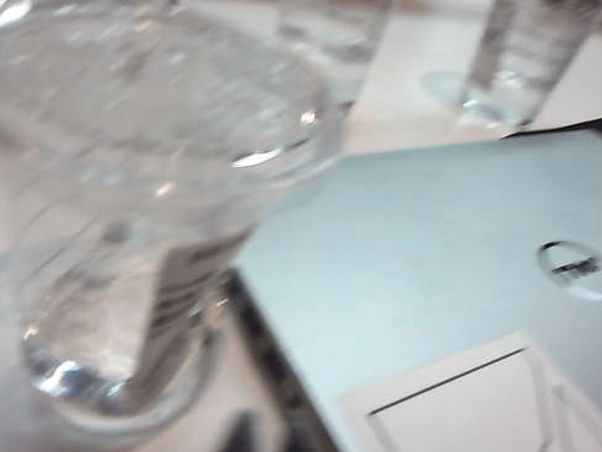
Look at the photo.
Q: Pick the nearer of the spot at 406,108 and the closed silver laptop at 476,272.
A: Of the spot at 406,108 and the closed silver laptop at 476,272, the shallower in depth is the closed silver laptop at 476,272.
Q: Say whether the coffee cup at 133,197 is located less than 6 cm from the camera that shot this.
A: no
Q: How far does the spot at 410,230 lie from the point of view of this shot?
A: The z-distance from the camera to the spot at 410,230 is 26.3 cm.
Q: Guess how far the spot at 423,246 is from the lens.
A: The scene depth at the spot at 423,246 is 25.5 cm.
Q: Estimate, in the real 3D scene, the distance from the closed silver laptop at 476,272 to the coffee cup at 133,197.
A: The closed silver laptop at 476,272 and the coffee cup at 133,197 sit about 17.8 cm from each other.
